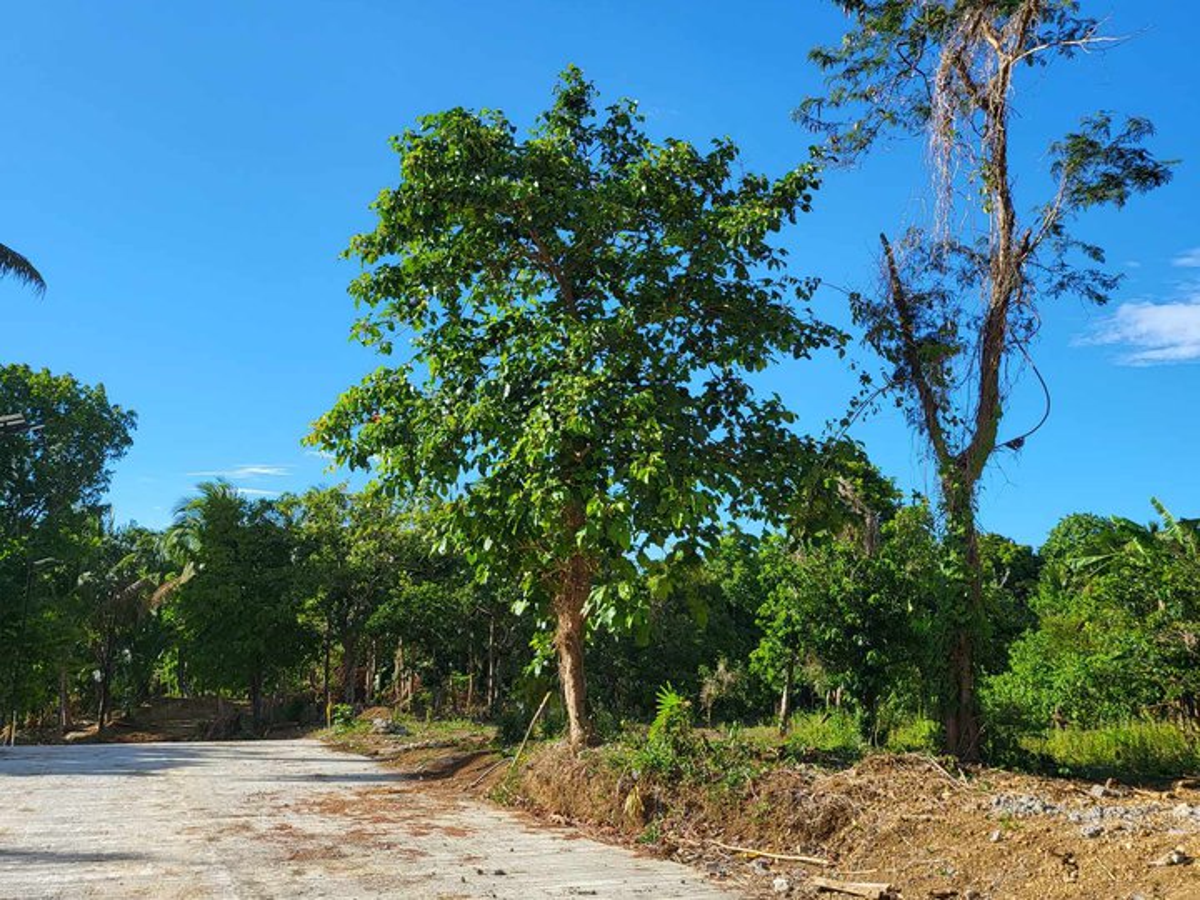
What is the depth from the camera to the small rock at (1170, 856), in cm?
567.6
